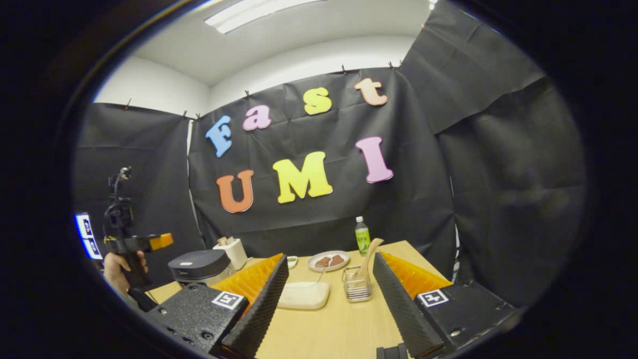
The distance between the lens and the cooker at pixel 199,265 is 14.8 in.
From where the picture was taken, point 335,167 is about 41.4 in away.
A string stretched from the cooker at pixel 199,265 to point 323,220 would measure 29.4 in.
